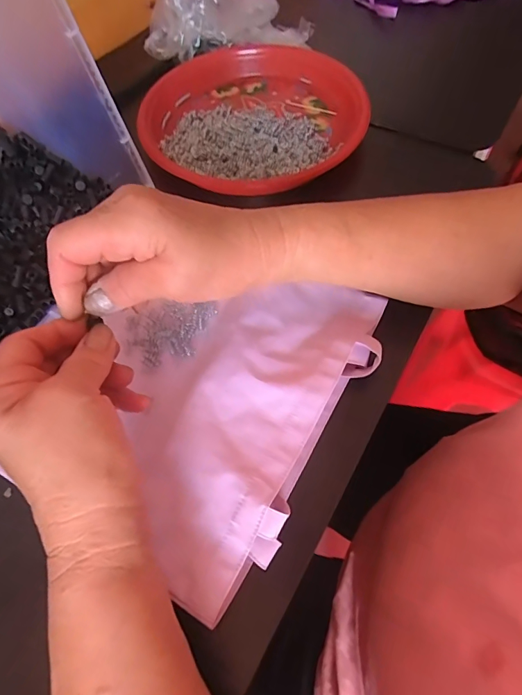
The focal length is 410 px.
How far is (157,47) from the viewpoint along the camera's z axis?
1.568 feet

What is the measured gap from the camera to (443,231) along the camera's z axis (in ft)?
0.910

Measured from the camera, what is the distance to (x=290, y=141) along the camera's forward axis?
42.7cm

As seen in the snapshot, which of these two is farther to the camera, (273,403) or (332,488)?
(332,488)

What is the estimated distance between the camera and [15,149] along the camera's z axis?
37.8 cm

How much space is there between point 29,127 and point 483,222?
0.397m

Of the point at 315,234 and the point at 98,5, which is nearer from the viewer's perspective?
the point at 315,234

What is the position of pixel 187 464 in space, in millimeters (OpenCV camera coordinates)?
(-47, 75, 267)

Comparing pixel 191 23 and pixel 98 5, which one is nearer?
pixel 191 23

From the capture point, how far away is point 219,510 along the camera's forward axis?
0.826 ft

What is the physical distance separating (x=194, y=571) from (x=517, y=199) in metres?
0.330

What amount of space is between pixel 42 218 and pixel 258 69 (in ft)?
1.034

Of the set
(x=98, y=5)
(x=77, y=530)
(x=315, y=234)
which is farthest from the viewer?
(x=98, y=5)

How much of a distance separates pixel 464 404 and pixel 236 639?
0.533m

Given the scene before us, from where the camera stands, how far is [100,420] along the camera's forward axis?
202mm

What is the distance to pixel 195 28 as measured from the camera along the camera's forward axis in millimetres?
475

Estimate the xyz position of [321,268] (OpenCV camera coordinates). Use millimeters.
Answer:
(38, -50, 262)

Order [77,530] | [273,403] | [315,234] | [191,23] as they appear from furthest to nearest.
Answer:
[191,23] → [273,403] → [315,234] → [77,530]

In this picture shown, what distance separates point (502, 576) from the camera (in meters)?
0.209

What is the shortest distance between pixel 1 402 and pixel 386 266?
0.234 meters

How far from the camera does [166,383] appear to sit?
31.5 centimetres

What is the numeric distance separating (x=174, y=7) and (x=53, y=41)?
23.6 cm

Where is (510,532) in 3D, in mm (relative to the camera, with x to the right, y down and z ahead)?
(131, 97, 217)
